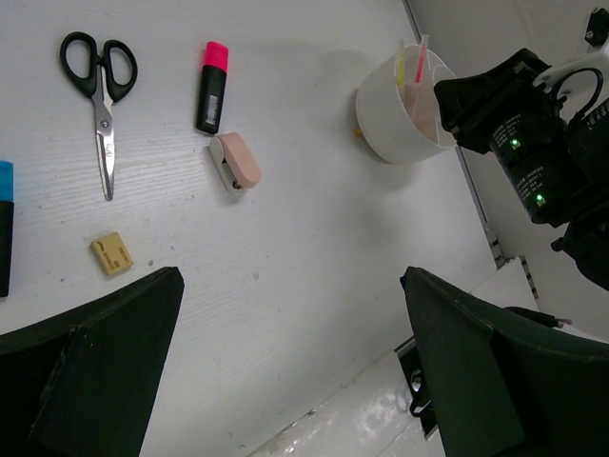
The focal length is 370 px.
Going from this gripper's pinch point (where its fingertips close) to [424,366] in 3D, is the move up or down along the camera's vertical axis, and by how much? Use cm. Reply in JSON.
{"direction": "down", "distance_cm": 2.9}

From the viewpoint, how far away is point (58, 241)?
305mm

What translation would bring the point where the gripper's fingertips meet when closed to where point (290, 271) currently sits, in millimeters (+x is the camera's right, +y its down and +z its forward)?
(-13, 27, 278)

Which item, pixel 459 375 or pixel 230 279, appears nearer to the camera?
pixel 459 375

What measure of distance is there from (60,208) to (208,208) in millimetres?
130

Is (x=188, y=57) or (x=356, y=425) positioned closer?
(x=188, y=57)

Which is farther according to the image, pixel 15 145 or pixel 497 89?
pixel 497 89

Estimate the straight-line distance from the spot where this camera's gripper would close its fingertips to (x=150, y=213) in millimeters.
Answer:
250

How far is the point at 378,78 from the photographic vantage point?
1.591 ft

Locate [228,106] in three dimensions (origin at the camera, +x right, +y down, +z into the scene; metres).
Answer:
(-0.090, -0.146, 0.425)

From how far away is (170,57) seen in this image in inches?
15.54

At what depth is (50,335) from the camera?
8.1 cm

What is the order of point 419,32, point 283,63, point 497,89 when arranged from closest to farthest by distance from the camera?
point 497,89, point 283,63, point 419,32

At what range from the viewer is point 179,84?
0.39 meters

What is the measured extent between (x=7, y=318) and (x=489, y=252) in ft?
2.26

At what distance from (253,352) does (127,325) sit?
0.29 metres

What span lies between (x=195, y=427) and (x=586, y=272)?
14.49 inches

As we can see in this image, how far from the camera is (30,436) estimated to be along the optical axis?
72 millimetres

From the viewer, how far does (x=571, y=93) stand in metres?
0.33

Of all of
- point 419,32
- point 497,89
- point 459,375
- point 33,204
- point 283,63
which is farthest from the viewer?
point 419,32

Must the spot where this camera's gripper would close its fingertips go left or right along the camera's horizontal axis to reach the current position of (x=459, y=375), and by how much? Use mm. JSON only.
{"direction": "right", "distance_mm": 46}

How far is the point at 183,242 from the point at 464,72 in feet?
2.10

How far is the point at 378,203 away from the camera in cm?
53.4

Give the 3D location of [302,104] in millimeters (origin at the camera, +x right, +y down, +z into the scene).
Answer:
(-7, -170, 489)

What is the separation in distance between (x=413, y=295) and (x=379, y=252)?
38.1cm

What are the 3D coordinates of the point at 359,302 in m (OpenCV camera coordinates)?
(0.066, 0.087, 0.476)

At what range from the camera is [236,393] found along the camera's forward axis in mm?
364
